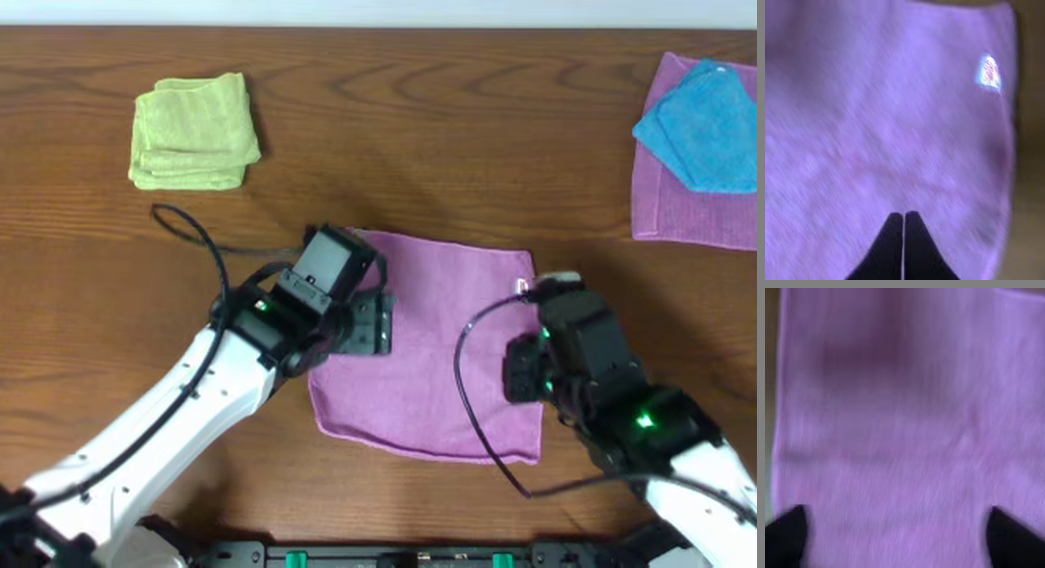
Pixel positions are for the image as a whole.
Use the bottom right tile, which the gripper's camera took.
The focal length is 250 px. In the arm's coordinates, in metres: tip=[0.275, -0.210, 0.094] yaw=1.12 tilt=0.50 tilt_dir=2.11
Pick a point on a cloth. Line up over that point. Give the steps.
Cloth: at (939, 428)
Spot straight below the gripper: (854, 465)
Error right in the image ≈ 0.070 m
Error up in the image ≈ 0.030 m
Image right, in the arm's axes = (cos(yaw), sin(yaw)) = (cos(1.12), sin(1.12)) = (0.436, 0.900)
Image up, in the arm's axes = (-sin(yaw), cos(yaw)) = (-0.900, 0.436)
Move = error right × image right + error up × image up = 0.070 × (0.436, 0.900) + 0.030 × (-0.900, 0.436) = (0.004, 0.076) m
Goal = tip + move = (0.275, -0.210) + (0.004, 0.076) = (0.279, -0.134) m
Length of the move = √(0.004² + 0.076²) = 0.076 m
Lined up to begin with (within 0.02 m)? 0.076 ≥ 0.02, so no
